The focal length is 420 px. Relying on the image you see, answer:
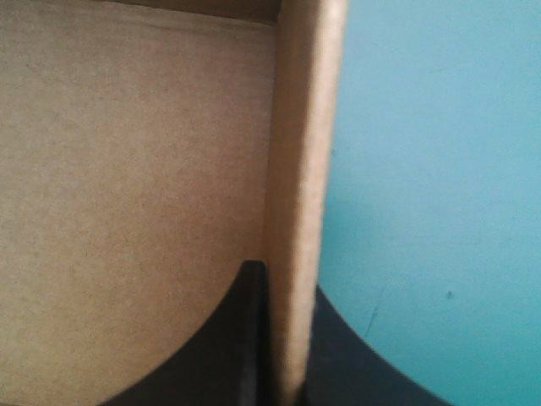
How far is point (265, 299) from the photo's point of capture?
104 mm

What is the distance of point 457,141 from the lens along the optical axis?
0.633ft

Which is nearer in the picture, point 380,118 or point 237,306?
point 237,306

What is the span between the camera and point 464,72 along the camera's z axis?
0.191m

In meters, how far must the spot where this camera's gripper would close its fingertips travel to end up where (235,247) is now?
0.055

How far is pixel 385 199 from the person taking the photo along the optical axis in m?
0.194

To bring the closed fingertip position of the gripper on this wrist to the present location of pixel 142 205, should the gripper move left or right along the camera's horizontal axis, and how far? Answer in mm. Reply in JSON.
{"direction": "left", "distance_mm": 53}

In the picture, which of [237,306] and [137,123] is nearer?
[237,306]

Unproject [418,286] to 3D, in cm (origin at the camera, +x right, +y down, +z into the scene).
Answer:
(7.0, 4.8, 19.8)

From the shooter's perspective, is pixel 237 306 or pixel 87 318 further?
pixel 87 318

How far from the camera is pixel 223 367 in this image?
0.070m

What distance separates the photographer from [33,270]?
6.90 inches

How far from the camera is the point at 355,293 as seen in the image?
7.81 inches

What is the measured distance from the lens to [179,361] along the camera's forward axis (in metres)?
0.072

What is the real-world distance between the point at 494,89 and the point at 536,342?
12.1 centimetres

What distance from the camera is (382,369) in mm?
71

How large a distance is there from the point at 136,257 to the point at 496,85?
176mm

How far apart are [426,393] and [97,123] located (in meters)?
0.149

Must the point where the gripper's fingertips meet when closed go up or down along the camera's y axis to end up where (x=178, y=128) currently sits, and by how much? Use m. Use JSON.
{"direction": "up", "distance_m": 0.054}

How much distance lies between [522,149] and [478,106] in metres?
0.028

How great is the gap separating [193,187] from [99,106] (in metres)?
0.048

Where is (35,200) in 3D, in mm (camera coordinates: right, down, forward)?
(-95, 7, 171)

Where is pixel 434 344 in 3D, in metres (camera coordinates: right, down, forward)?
(0.078, 0.076, 0.200)

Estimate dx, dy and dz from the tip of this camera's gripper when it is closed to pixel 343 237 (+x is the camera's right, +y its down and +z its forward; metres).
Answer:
(0.033, -0.007, 0.073)

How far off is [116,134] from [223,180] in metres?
0.046
